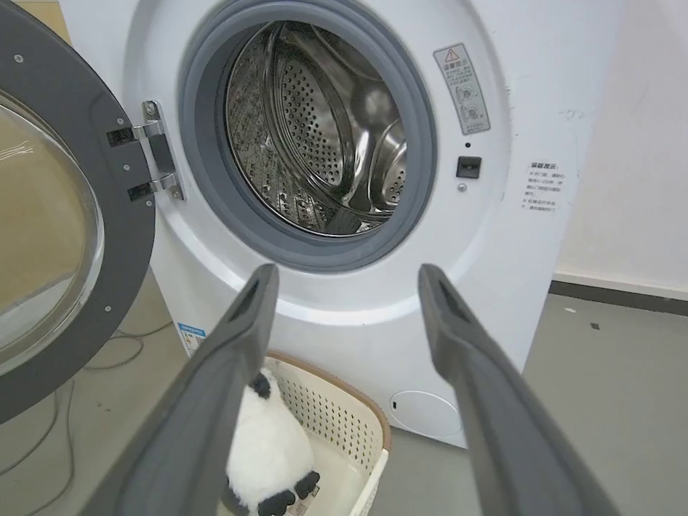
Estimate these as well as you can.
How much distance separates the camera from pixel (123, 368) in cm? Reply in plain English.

From the lens, pixel (123, 368) is about 80.5 centimetres away.

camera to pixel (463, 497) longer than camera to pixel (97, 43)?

yep

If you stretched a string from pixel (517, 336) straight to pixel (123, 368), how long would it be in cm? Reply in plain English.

A string stretched from pixel (517, 336) to pixel (123, 368) would measure 83.3 centimetres.

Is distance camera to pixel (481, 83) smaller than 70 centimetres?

yep

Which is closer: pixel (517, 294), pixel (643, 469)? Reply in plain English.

Comparing pixel (517, 294) and pixel (643, 469), the smaller distance from the camera belongs to pixel (517, 294).

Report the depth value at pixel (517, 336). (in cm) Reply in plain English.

The camera sees pixel (517, 336) at a depth of 42.1 centimetres.

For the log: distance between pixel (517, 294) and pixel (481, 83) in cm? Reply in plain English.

Pixel (481, 83) lies at a distance from pixel (517, 294) of about 22.4 centimetres.

